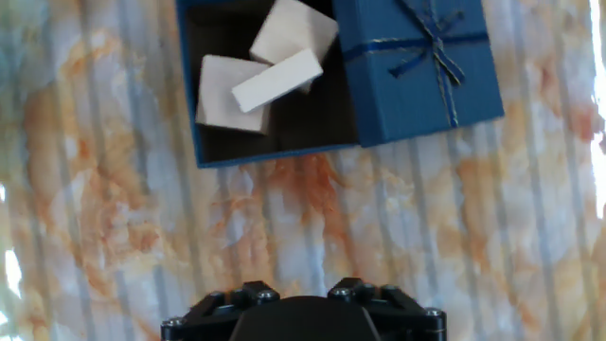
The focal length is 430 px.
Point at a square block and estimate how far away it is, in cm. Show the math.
Location: (225, 70)
Endpoints: (231, 128), (239, 59)
Apparent size = √((239 - 231)² + (128 - 59)²) = 69 px
Actual size ≈ 6.2 cm
Distance = focal length × actual size / apparent size = 430 × 6.2 / 69 = 38.6 cm
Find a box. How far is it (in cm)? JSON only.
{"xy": [415, 44], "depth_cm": 36.5}
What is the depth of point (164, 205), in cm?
44.5
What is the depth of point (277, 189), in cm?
44.5
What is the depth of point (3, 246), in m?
0.45
